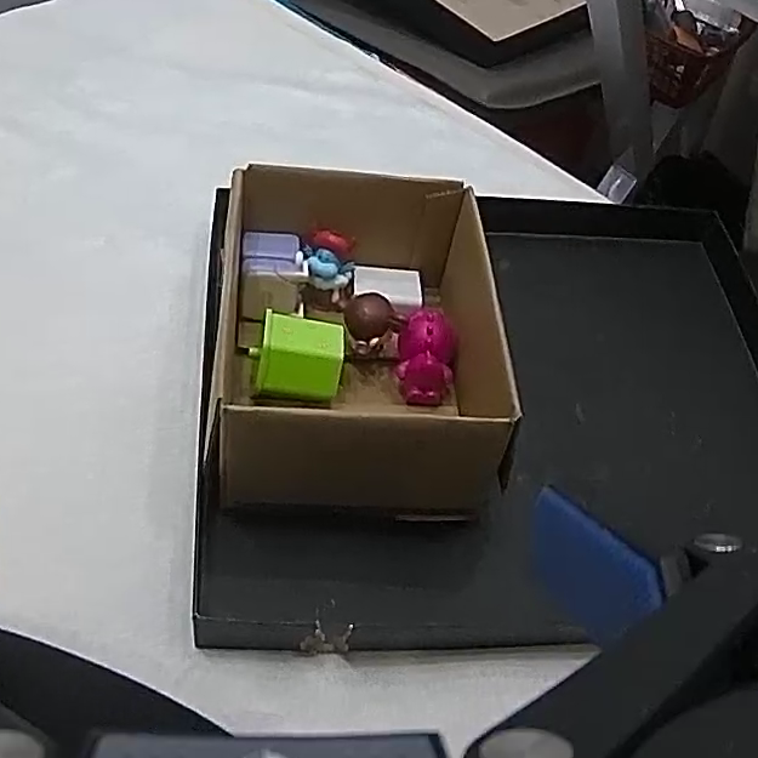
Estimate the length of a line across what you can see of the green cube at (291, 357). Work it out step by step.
Real span ≈ 5.3 cm
Endpoints: (252, 350), (345, 368)
Span in the image = sqrt((345 - 252)^2 + (368 - 350)^2) = 95 px
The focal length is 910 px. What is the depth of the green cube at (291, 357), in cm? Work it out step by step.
Distance from the camera = focal length * real span / span in the image = 910 * 5.3 / 95 = 50.8 cm
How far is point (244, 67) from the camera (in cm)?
81.9
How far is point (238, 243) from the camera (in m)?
0.505
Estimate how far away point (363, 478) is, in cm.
43.8
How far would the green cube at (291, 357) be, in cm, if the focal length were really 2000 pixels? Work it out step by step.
Distance from the camera = focal length * real span / span in the image = 2000 * 5.3 / 95 = 111.6 cm
